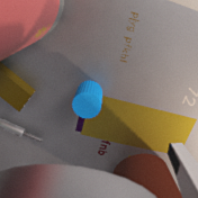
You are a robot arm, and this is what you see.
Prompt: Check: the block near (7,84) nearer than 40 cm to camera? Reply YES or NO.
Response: YES

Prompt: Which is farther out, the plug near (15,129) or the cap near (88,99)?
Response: the plug

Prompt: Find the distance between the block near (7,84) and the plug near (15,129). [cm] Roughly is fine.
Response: about 4 cm

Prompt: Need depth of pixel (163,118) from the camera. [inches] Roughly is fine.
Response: about 7 in

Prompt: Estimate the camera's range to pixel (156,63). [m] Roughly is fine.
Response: about 0.16 m

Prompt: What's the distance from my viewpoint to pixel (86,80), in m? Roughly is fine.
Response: about 0.17 m

